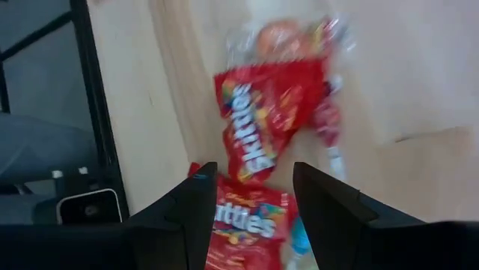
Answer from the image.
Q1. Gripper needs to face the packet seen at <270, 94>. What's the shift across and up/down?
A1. The offset is 8 mm to the right and 28 mm up.

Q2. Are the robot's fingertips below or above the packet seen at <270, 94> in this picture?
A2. The robot's fingertips appear below the packet seen at <270, 94> in the picture.

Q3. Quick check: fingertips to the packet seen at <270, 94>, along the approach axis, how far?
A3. 42 mm from the fingertips.

